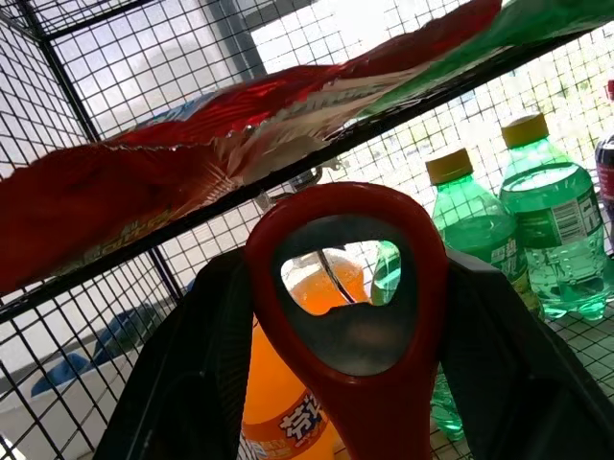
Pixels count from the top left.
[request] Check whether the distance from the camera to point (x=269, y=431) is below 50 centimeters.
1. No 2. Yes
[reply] 2.
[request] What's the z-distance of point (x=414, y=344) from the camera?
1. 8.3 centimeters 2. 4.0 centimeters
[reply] 1.
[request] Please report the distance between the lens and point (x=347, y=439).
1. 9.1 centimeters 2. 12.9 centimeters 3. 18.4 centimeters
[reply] 1.
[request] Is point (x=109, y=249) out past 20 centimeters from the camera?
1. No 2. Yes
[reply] 1.
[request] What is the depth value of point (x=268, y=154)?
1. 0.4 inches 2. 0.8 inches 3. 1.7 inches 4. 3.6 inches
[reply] 4.
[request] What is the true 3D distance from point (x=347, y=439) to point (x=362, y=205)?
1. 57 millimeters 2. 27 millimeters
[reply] 1.
